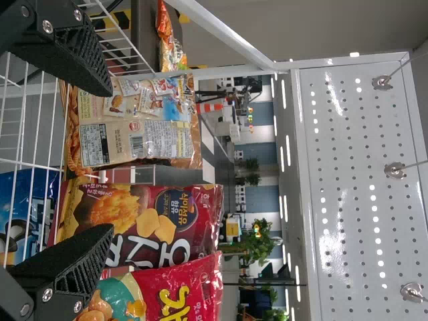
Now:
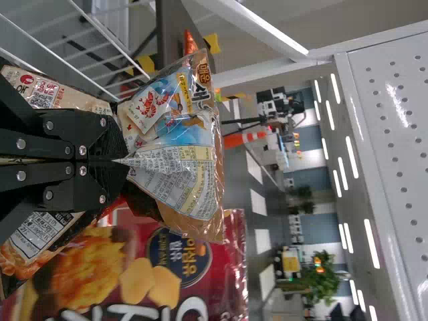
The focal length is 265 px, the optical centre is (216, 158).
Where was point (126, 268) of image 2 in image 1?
[140, 213]
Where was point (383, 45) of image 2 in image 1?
[323, 70]
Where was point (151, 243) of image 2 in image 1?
[158, 199]
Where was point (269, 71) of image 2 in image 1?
[242, 73]
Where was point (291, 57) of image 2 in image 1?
[259, 65]
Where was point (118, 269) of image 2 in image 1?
[135, 213]
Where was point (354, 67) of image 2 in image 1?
[302, 83]
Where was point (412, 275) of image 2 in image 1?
[315, 223]
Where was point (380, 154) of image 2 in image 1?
[309, 148]
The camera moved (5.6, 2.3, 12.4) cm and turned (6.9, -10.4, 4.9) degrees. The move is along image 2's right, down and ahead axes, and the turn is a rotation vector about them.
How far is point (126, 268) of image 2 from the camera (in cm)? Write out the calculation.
Same point in image 1: (140, 213)
Lens distortion: small
Corrected for the turn = (140, 213) rotated by (-6.9, 10.4, -4.9) degrees = (195, 249)
Parallax in x = 195 - 126 = 69 px
Pixels from centre = 195 - 216 = -21 px
Depth = (focal length * move right - pixels from centre * move ahead) / parallax = (265 * 5.6 - (-21) * 12.4) / 69 = (1484 - (-260.4)) / 69 = 1744.4 / 69 = 25.3 cm
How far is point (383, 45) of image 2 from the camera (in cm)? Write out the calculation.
Same point in image 1: (323, 70)
Lens distortion: small
Corrected for the turn = (323, 70) rotated by (-6.9, 10.4, -4.9) degrees = (371, 87)
Parallax in y = 87 - 45 = 42 px
Pixels from centre = 87 - 158 = -71 px
Depth = (focal length * move down - pixels from centre * move ahead) / parallax = (265 * 2.3 - (-71) * 12.4) / 42 = (609.5 - (-880.4)) / 42 = 1489.9 / 42 = 35.5 cm
